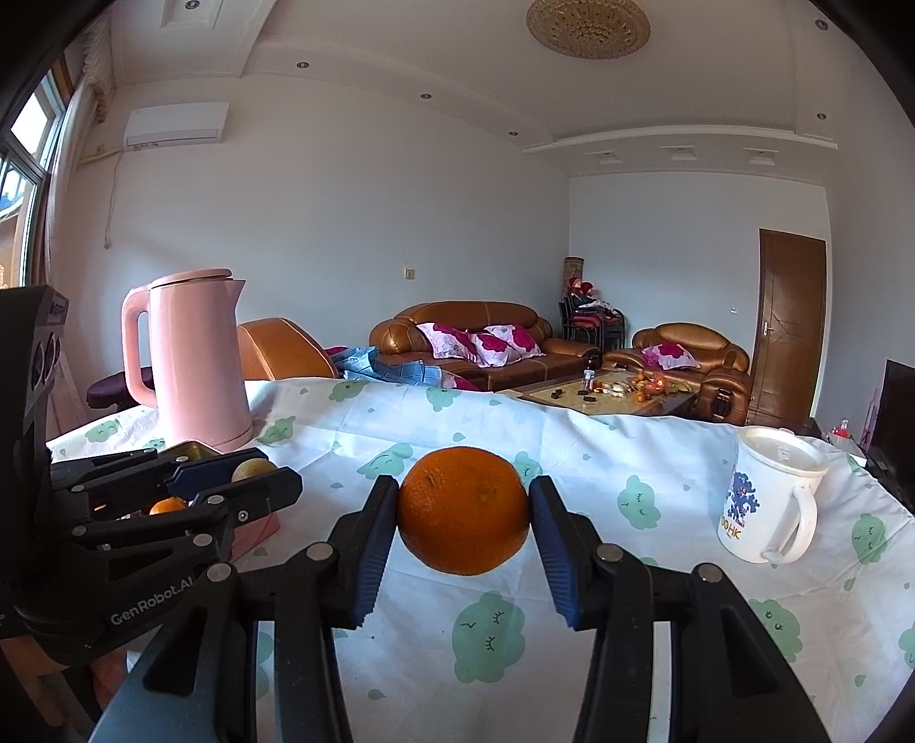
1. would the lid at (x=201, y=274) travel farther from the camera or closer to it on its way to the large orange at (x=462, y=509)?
closer
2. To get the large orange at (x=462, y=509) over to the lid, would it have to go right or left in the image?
left
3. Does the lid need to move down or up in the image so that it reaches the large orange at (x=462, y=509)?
down
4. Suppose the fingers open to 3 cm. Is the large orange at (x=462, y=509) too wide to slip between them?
yes
